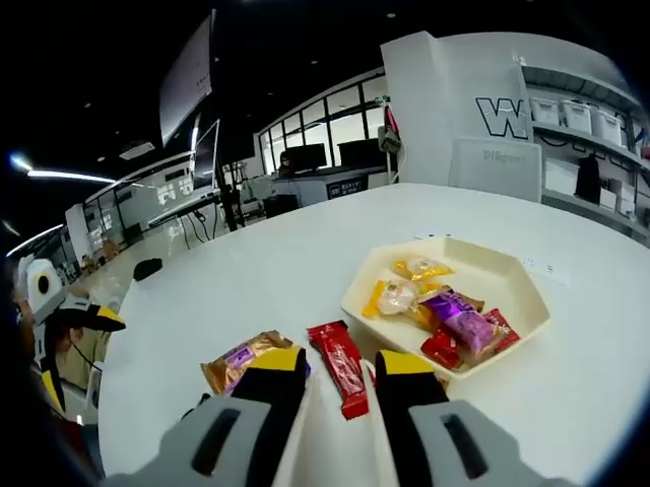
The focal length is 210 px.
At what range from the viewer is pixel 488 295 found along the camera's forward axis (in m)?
0.194

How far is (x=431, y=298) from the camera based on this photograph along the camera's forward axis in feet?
0.564

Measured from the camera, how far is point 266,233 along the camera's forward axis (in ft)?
1.669

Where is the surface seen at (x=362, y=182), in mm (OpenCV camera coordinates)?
(271, -791, 2263)

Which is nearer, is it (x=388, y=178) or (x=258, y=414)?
(x=258, y=414)

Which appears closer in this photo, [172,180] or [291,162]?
[291,162]

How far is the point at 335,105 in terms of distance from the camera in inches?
130.06

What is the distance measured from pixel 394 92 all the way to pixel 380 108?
0.894 meters

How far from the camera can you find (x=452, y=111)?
64.70 inches

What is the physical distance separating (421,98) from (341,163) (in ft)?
6.112

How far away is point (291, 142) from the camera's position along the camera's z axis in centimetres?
456.5

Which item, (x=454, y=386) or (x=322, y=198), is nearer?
(x=454, y=386)

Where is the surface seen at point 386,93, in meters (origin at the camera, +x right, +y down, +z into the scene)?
(0.743, -2.438, 2.526)

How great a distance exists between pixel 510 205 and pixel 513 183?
5.581ft

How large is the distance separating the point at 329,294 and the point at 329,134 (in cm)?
416.2

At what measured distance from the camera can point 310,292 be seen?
0.263 meters

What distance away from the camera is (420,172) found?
7.159 feet
